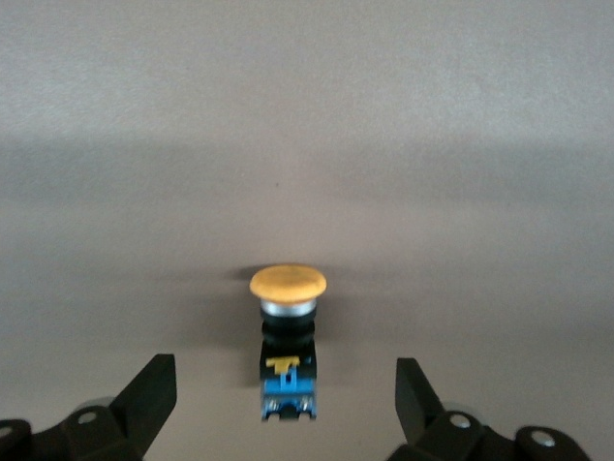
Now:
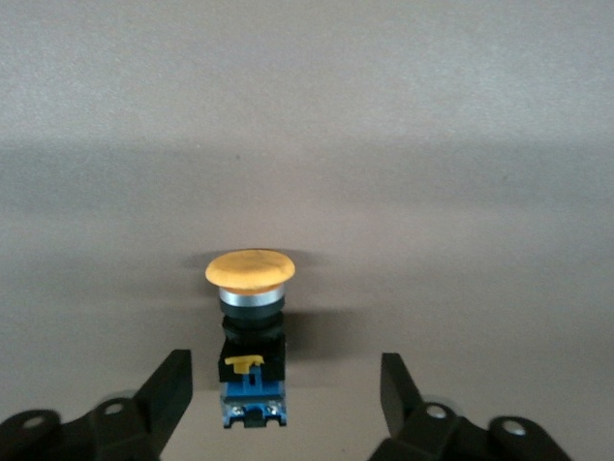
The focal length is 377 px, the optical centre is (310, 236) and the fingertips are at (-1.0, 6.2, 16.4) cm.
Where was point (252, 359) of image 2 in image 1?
[290, 360]
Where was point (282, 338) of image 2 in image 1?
[313, 343]
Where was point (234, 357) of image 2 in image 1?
[275, 358]
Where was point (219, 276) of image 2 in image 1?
[262, 290]
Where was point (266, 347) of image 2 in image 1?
[300, 350]
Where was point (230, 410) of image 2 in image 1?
[267, 404]
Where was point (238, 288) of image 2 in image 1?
[278, 300]
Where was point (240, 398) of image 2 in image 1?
[277, 394]
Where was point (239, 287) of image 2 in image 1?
[279, 299]
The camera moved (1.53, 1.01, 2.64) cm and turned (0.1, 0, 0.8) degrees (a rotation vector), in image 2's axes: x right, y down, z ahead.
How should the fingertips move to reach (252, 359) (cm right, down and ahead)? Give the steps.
Match in image 1: (290, 360)
Lens distortion: small
Without the rotation = (290, 360) rotated by (-0.1, 0, -0.8) degrees = (292, 361)
Shift in x = 292 - 252 = 40 px
Pixels from centre = 292 - 310 = -18 px
Depth = (focal length * move right - pixels from centre * move ahead) / shift = (377 * 1.53 - (-18) * 2.64) / 40 = (576.81 - (-47.52)) / 40 = 624.33 / 40 = 15.6 cm
Right of the camera = (x - centre x) * depth / focal length = (252 - 310) * 15.6 / 377 = -2.4 cm
Down from the camera = (y - centre y) * depth / focal length = (359 - 236) * 15.6 / 377 = 5.1 cm
From the fingertips = (right, down, depth) - fingertips = (-2.4, 5.1, 15.6) - (-1.0, 6.2, 16.4) = (-1.4, -1.1, -0.8) cm
If I closed now, would that point be between the fingertips? maybe
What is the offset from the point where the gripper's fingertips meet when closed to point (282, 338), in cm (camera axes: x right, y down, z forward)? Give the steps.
Match in image 1: (313, 343)
Lens distortion: small
Without the rotation = (313, 343) rotated by (-0.1, 0, -0.8) degrees = (315, 344)
Shift in x = 315 - 282 = 33 px
Pixels from centre = 315 - 310 = 5 px
Depth = (focal length * move right - pixels from centre * move ahead) / shift = (377 * 1.53 - 5 * 2.64) / 33 = (576.81 - 13.2) / 33 = 563.61 / 33 = 17.1 cm
Right of the camera = (x - centre x) * depth / focal length = (282 - 310) * 17.1 / 377 = -1.3 cm
Down from the camera = (y - centre y) * depth / focal length = (338 - 236) * 17.1 / 377 = 4.6 cm
From the fingertips = (right, down, depth) - fingertips = (-1.3, 4.6, 17.1) - (-1.0, 6.2, 16.4) = (-0.3, -1.6, 0.7) cm
If I closed now, would that point be between the fingertips? maybe
